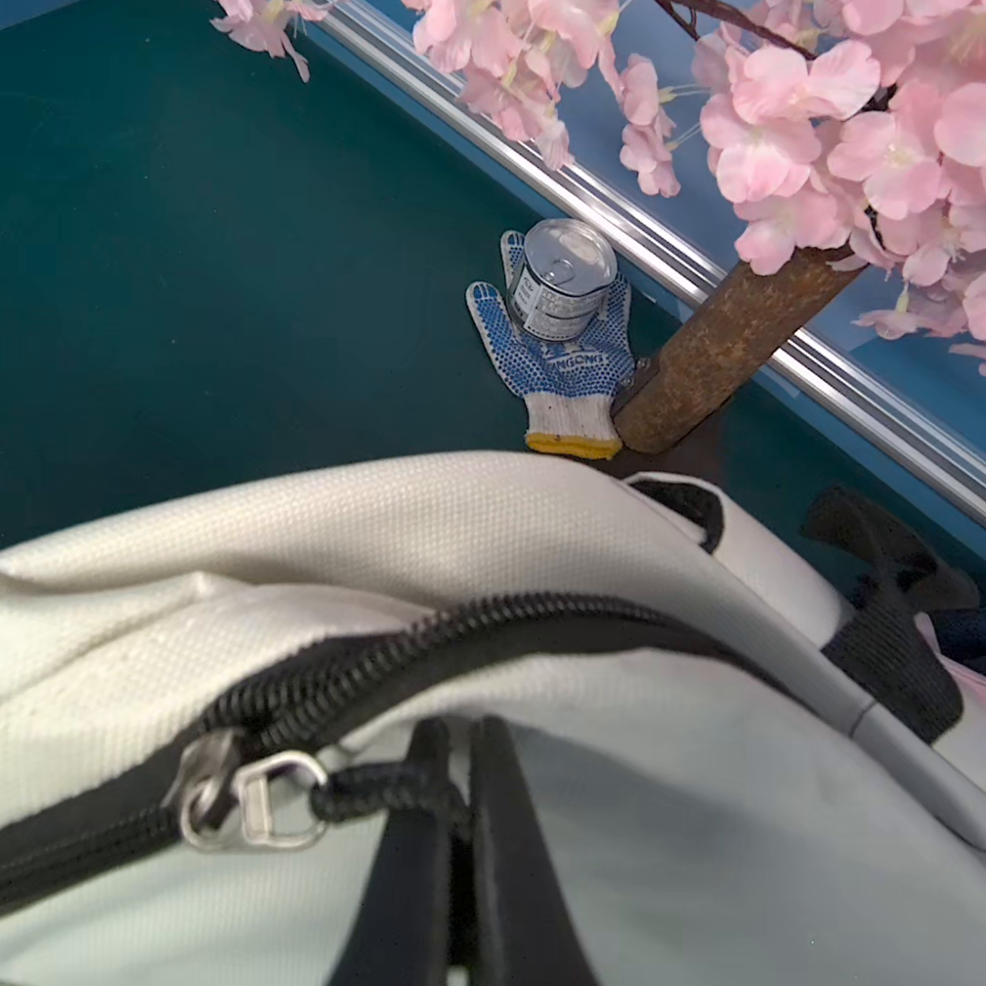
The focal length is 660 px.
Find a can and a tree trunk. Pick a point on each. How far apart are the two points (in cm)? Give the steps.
Can: pixel (565, 274), depth ≈ 53.9 cm
Tree trunk: pixel (748, 319), depth ≈ 39.0 cm
Gap in the image plane ≈ 9.3 cm
Depth gap = 53.9 − 39.0 = 14.9 cm
Distance = √(gap in the image plane² + depth gap²) = √(9.3² + 14.9²) = 17.6 cm
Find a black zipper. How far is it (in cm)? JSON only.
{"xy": [305, 702], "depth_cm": 9.4}
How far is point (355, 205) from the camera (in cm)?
60.9
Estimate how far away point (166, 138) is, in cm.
59.7
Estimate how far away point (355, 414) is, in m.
0.50
